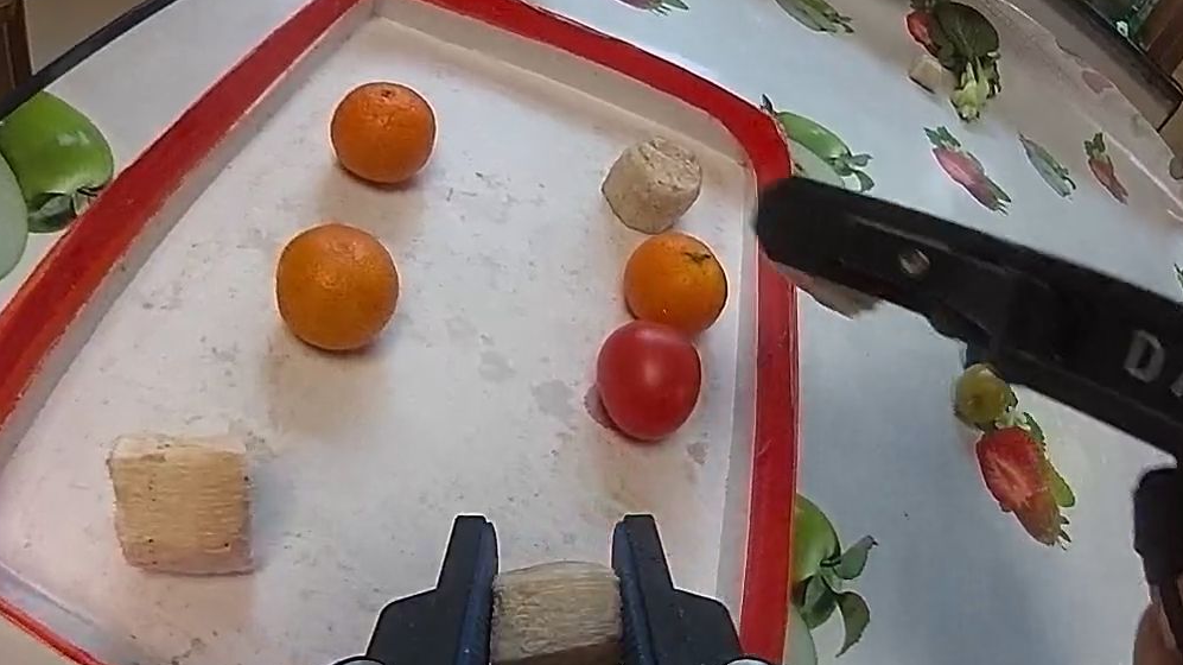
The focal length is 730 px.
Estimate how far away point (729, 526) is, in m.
0.210
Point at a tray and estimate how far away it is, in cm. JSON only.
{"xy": [148, 323], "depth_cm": 18.7}
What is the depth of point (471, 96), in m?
0.295
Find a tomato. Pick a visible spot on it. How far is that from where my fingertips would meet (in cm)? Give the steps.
Where the fingertips would meet: pixel (549, 540), depth ~ 13.1 cm
Tomato: pixel (649, 366), depth ~ 20.5 cm
Ahead = object depth - fingertip depth = 20.5 - 13.1 = 7.4 cm
Right of the fingertips ~ 2.8 cm
Down from the fingertips ~ -3.0 cm
Straight-line distance = sqrt(ahead**2 + right**2 + down**2) = sqrt(7.4**2 + 2.8**2 + (-3.0)**2) = 8.5 cm
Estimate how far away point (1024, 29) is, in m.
0.573
